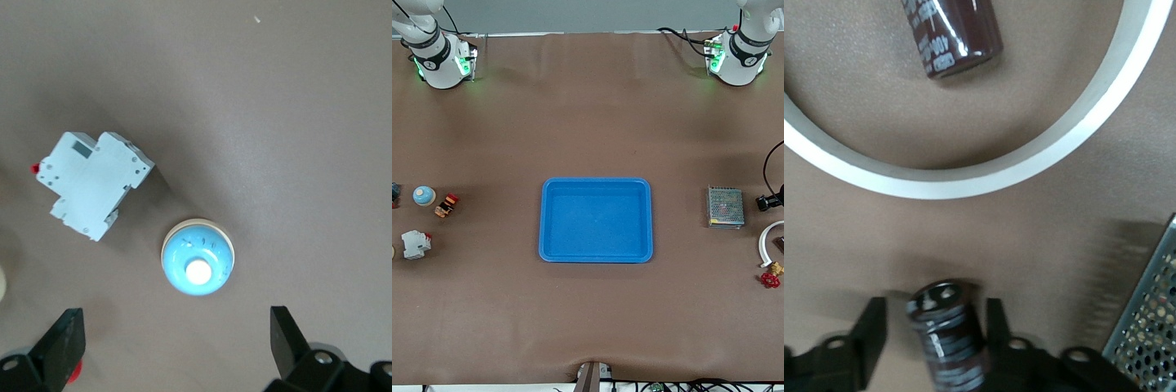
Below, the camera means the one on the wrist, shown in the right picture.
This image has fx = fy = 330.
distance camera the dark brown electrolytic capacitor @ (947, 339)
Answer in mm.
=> 138 mm.
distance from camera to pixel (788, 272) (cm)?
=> 15.2 cm.
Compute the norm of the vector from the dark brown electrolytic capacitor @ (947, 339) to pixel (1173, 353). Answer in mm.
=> 91 mm.
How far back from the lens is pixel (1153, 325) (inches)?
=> 6.0 in.
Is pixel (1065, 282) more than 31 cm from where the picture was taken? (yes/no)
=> No.
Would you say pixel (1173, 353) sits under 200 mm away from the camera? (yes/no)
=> Yes.
